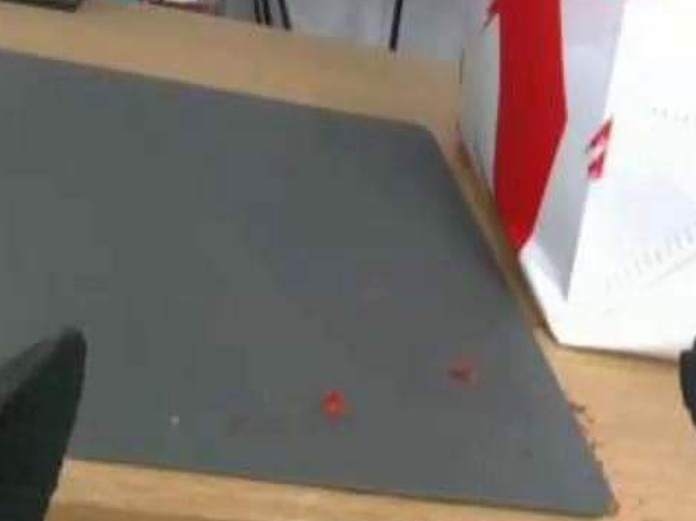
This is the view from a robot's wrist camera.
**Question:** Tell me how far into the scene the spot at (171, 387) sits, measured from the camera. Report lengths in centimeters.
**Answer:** About 27.0 centimeters from the camera.

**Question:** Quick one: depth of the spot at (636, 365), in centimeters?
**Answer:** 35.4 centimeters.

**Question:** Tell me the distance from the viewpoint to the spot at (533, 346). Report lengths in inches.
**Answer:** Around 13.7 inches.

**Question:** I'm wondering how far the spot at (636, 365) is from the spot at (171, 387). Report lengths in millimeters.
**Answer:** Approximately 226 millimeters.

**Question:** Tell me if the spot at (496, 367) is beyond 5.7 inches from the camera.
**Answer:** Yep

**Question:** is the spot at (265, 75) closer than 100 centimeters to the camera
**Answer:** Yep

